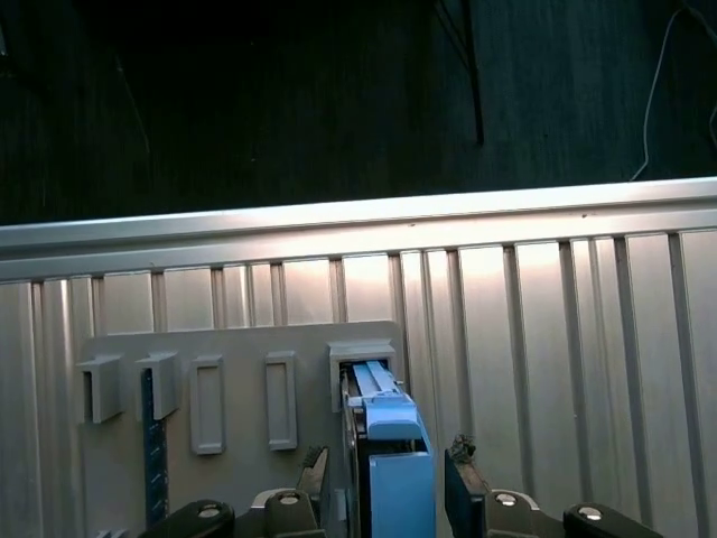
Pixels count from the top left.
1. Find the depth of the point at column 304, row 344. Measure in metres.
0.289 metres
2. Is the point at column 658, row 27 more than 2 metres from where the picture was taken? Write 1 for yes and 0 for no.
0
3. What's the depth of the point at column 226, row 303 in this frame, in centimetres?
29.5 centimetres
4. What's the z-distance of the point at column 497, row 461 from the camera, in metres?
0.300 metres
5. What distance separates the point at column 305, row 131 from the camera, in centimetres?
111.3 centimetres
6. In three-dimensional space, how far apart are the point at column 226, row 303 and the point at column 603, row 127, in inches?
47.0 inches
